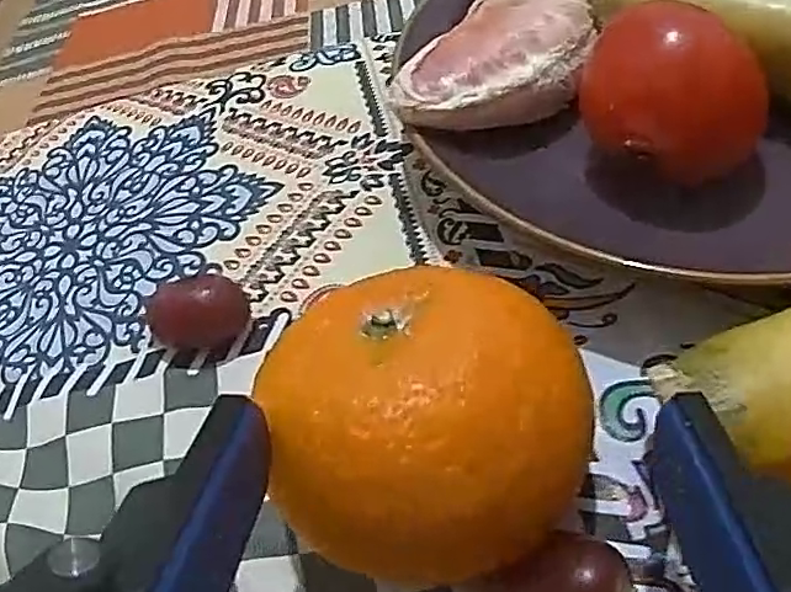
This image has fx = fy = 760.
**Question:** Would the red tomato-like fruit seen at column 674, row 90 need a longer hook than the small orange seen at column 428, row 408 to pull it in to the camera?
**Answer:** yes

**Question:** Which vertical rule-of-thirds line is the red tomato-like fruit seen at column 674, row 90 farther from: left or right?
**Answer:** left

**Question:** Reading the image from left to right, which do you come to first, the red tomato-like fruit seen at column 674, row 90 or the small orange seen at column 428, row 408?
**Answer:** the small orange

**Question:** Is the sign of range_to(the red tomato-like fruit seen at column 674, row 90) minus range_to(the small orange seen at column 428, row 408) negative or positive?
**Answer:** positive

